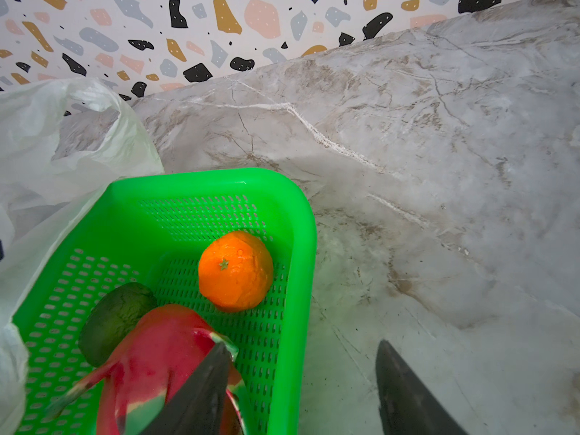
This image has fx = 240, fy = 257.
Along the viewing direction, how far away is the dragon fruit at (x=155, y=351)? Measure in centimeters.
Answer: 17.2 cm
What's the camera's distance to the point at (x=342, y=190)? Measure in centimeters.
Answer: 28.2 cm
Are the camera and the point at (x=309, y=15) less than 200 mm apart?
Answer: No
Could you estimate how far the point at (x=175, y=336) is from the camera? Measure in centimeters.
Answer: 18.2 cm
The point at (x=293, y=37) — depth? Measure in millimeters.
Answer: 422 mm
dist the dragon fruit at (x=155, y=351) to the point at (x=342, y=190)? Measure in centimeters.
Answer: 22.0 cm
